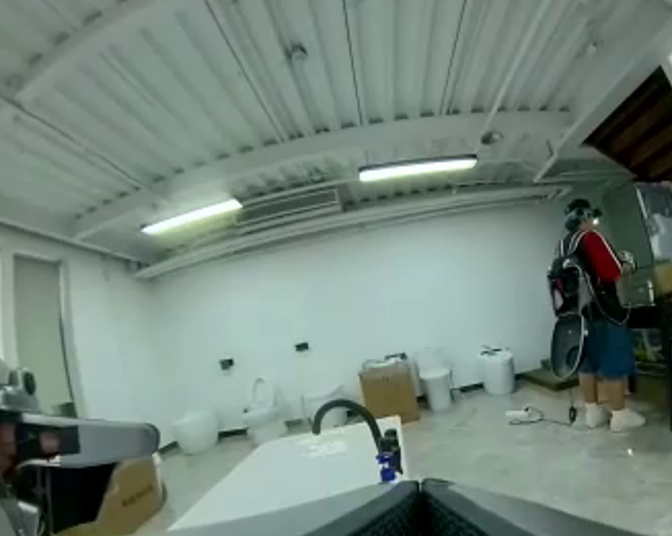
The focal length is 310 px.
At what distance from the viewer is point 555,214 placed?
3808 mm

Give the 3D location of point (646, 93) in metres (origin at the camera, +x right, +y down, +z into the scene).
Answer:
(2.588, -1.760, 1.779)

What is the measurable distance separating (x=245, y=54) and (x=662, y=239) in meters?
3.61

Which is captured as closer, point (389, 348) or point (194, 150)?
point (194, 150)

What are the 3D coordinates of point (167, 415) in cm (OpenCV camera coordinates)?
(-242.7, 191.5, 397.7)

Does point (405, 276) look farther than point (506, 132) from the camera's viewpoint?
Yes

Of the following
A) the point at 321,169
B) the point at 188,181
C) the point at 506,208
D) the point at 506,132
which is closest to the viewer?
the point at 506,132

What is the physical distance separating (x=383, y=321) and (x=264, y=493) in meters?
3.10

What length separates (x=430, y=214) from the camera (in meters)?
4.05

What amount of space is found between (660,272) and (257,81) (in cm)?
332.8

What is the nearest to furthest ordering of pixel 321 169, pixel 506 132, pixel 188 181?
pixel 506 132
pixel 188 181
pixel 321 169

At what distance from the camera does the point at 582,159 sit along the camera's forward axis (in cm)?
301.9

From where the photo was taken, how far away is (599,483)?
3.093 ft

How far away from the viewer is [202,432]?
358.1 centimetres

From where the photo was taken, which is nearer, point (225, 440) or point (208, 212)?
point (208, 212)

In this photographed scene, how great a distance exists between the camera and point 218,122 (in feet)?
8.29

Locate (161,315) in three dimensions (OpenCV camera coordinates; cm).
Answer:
(-253.6, 60.2, 442.4)

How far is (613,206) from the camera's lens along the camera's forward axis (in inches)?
92.23

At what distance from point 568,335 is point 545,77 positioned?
2228 millimetres

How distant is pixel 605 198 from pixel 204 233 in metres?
4.82

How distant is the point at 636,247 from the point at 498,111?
1869 millimetres

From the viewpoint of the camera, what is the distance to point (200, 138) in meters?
2.67

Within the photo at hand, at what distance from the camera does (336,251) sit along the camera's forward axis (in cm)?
417.4
